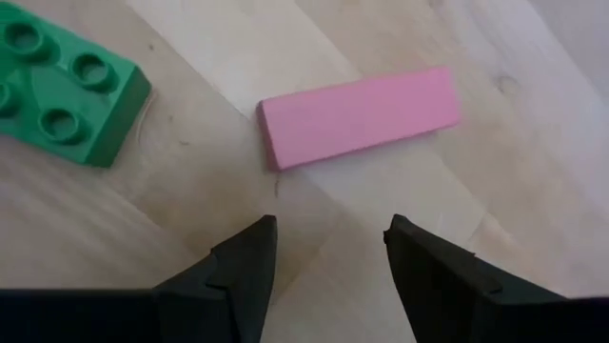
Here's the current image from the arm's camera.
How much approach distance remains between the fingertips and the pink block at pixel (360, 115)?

About 1.3 cm along the axis.

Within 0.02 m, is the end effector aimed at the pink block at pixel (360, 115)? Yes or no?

no

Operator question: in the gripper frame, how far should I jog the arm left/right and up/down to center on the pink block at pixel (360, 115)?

It's 0.9 cm right and 3.6 cm up.

